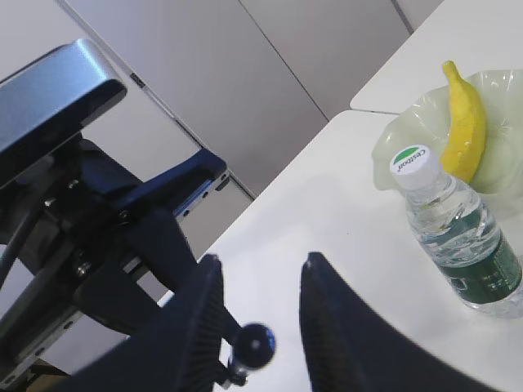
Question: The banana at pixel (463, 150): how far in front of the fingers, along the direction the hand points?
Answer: Still 33.7 centimetres.

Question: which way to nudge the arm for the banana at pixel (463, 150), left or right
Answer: Pretty sure it's right.

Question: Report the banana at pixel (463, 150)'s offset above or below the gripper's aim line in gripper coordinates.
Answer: Shift 9.1 centimetres down.

